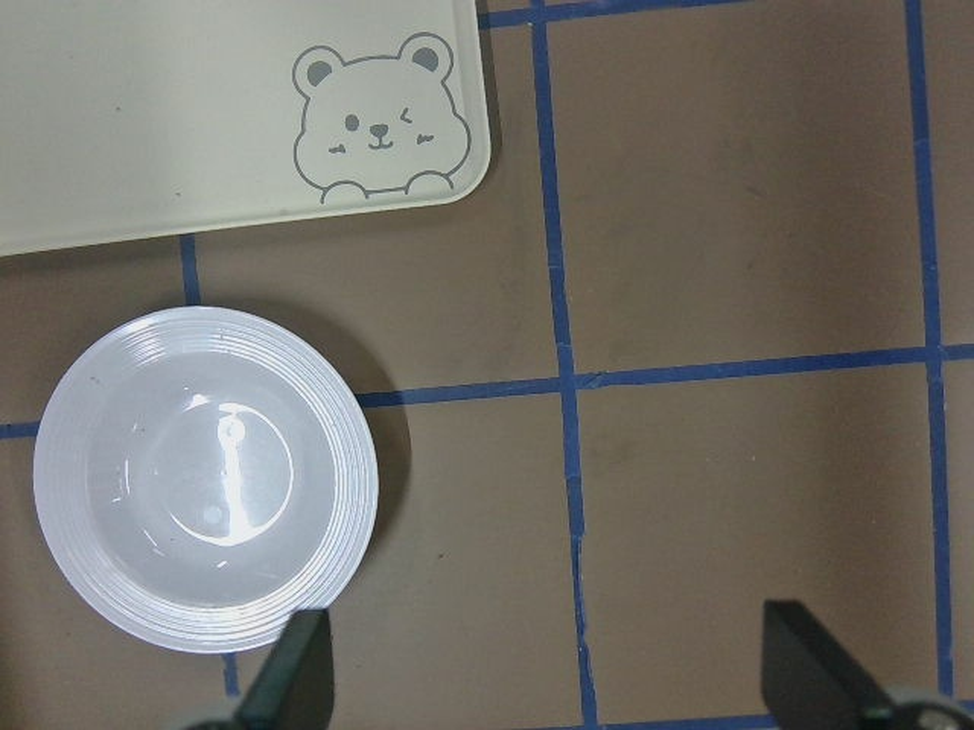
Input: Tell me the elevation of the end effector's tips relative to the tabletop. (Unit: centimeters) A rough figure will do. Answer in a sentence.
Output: The tool tip's height over the tabletop is 32 centimeters.
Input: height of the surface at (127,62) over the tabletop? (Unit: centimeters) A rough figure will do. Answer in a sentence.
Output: The surface at (127,62) is 0 centimeters above the tabletop.
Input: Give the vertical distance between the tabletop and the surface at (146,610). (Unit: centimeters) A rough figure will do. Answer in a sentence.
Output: Relative to the tabletop, the height of the surface at (146,610) is 3 centimeters.
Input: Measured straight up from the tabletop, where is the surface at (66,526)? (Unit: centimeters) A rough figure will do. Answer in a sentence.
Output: The surface at (66,526) is 3 centimeters above the tabletop.
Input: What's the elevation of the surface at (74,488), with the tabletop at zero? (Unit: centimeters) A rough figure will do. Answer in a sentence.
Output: The surface at (74,488) is 3 centimeters above the tabletop.
